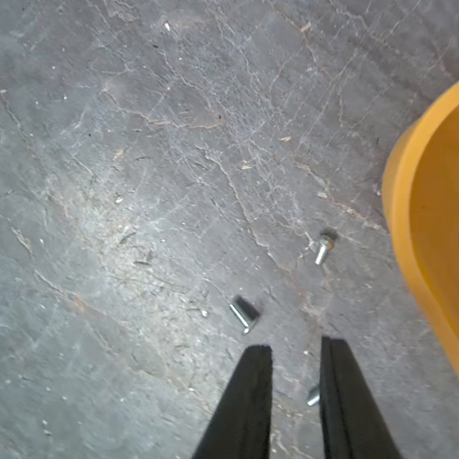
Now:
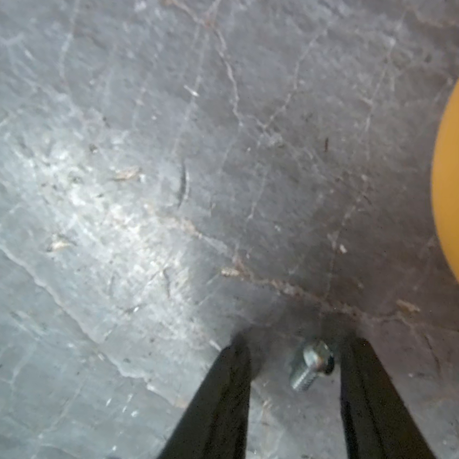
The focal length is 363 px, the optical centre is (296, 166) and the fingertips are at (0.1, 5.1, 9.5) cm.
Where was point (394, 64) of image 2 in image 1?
[411, 110]
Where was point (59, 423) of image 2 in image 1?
[216, 267]
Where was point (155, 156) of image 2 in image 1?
[300, 133]
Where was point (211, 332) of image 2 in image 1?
[306, 227]
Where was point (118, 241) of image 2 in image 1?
[274, 170]
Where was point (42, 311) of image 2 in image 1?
[227, 200]
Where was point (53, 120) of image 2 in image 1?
[260, 109]
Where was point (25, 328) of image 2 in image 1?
[216, 207]
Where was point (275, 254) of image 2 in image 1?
[346, 190]
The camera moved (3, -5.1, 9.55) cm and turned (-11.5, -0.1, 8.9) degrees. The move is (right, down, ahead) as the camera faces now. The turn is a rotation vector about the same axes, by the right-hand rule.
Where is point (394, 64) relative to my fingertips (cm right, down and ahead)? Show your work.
In image 1: (411, 110)
Lens distortion: small
Corrected for the turn = (411, 110) rotated by (11.5, 0.1, -8.9) degrees = (402, 13)
Disparity in y = 13 − 64 = -51 px
Pixels from centre = 13 − 166 = -153 px
Depth = (focal length × move down − pixels from centre × move ahead) ÷ disparity = (363 × (-5.1) − (-153) × 9.55) ÷ (-51) = (-1851.3 − (-1461.15)) ÷ (-51) = -390.15 ÷ (-51) = 7.6 cm
Right of the camera ≈ 2.1 cm
Down from the camera ≈ -2.0 cm
Offset = (right, down, depth) − fingertips = (2.1, -2.0, 7.6) − (0.1, 5.1, 9.5) = (2.0, -7.1, -1.9) cm
Is that point where the fingertips would close? no
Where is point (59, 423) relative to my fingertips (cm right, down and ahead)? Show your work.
In image 1: (216, 267)
Lens distortion: small
Corrected for the turn = (216, 267) rotated by (11.5, 0.1, -8.9) degrees = (230, 202)
Disparity in y = 202 − 423 = -221 px
Pixels from centre = 202 − 166 = 36 px
Depth = (focal length × move down − pixels from centre × move ahead) ÷ disparity = (363 × (-5.1) − 36 × 9.55) ÷ (-221) = (-1851.3 − 343.8) ÷ (-221) = -2195.1 ÷ (-221) = 9.9 cm
Right of the camera ≈ -6.5 cm
Down from the camera ≈ 6.6 cm
Offset = (right, down, depth) − fingertips = (-6.5, 6.6, 9.9) − (0.1, 5.1, 9.5) = (-6.6, 1.5, 0.4) cm
Is that point where the fingertips would close? no
